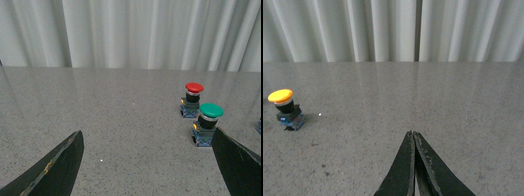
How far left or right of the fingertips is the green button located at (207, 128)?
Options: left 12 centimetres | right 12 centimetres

right 12 centimetres

